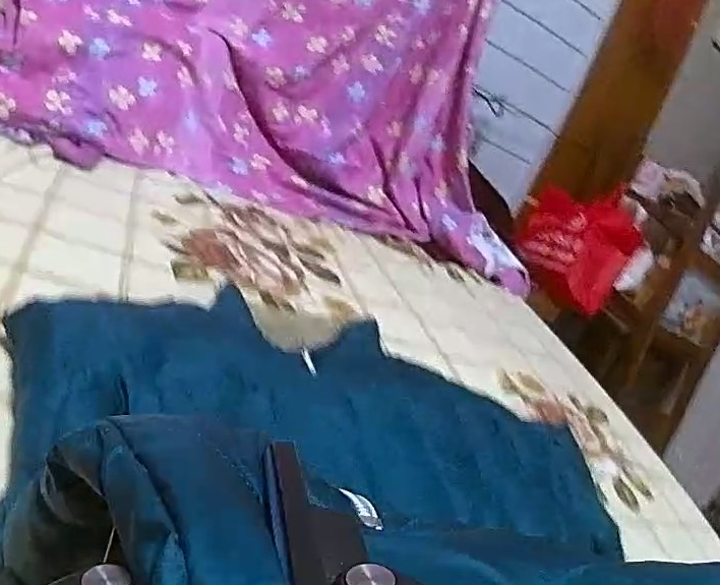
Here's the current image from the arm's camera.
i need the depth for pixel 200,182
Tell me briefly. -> About 1.05 m.
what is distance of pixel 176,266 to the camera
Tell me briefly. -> 0.69 m.
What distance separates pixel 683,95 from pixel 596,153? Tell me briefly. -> It's about 0.44 m.
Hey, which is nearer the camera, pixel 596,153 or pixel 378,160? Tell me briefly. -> Pixel 378,160, by the look of it.
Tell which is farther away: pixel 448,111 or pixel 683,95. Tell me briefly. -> It would be pixel 683,95.
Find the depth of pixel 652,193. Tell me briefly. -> Somewhere near 1.58 m.
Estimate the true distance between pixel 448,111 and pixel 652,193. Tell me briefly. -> Looks like 0.66 m.
